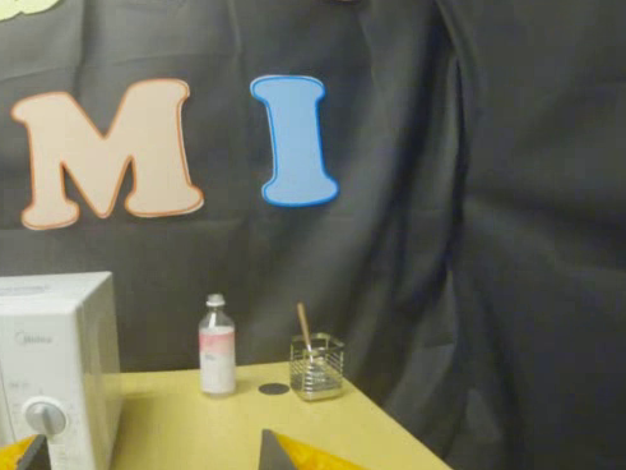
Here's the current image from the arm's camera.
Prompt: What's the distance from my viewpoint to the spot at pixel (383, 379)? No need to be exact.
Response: 88 centimetres or so.

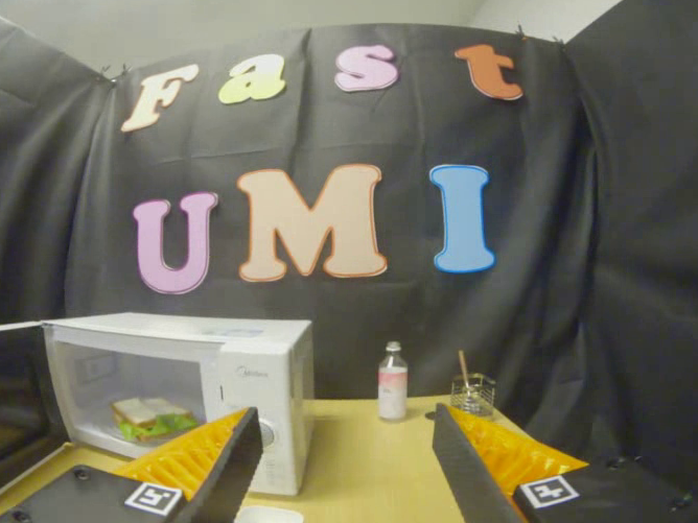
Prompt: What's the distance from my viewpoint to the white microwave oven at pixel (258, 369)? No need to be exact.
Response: 33 centimetres or so.

